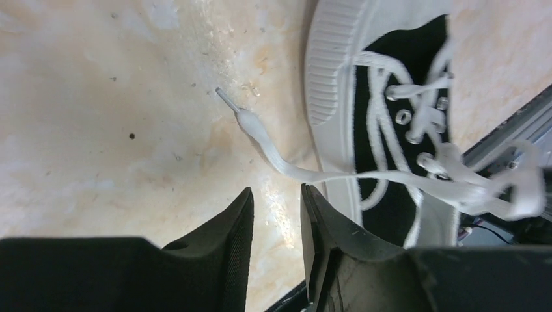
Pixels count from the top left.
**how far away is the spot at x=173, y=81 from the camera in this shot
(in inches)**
5.5

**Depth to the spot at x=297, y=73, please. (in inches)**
6.9

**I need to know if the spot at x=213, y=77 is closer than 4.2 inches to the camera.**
No.

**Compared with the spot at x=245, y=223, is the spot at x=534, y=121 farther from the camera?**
Yes.

